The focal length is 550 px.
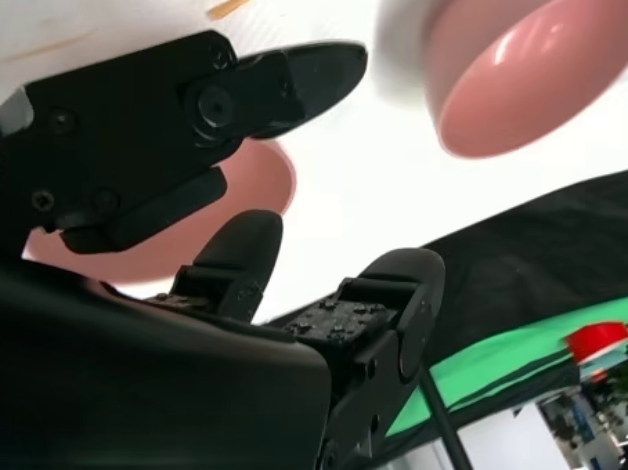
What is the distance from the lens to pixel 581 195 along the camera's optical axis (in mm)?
859

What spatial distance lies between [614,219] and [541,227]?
0.117 meters

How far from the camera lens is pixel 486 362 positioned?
0.830 m

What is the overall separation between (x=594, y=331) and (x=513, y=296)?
0.138 m

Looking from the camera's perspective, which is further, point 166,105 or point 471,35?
point 471,35

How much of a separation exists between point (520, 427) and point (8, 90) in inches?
81.90

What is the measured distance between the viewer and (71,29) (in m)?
0.207

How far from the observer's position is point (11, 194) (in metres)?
0.072

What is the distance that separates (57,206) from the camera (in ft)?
0.253

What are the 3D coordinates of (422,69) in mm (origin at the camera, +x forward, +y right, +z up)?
(308, 62, 95)

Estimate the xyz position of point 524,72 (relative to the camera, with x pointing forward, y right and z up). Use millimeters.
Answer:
(305, 122, 94)

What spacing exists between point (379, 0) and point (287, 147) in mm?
104

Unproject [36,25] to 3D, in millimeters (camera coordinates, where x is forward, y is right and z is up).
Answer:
(201, -101, 77)

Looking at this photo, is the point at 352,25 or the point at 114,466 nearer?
the point at 114,466

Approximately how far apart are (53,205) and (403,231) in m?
0.447

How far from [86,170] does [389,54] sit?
238mm

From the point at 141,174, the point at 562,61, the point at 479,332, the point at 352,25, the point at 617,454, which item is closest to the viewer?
the point at 141,174

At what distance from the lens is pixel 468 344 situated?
80.4 centimetres

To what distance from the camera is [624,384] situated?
3661 millimetres

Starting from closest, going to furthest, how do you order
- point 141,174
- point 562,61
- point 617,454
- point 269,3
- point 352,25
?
1. point 141,174
2. point 269,3
3. point 352,25
4. point 562,61
5. point 617,454

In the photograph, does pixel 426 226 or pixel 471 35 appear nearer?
pixel 471 35

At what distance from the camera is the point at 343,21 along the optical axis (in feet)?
0.835

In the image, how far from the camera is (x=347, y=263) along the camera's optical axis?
1.707 feet
